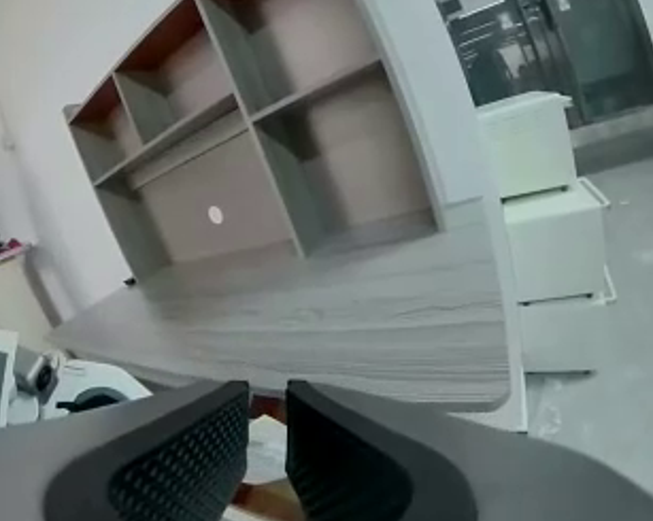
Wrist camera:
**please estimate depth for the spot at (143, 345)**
46.4 centimetres

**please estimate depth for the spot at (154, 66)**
65.6 centimetres

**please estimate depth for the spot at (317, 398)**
9.7 centimetres

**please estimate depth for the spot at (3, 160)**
134.1 centimetres

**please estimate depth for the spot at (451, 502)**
5.4 centimetres

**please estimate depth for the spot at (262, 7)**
52.7 centimetres

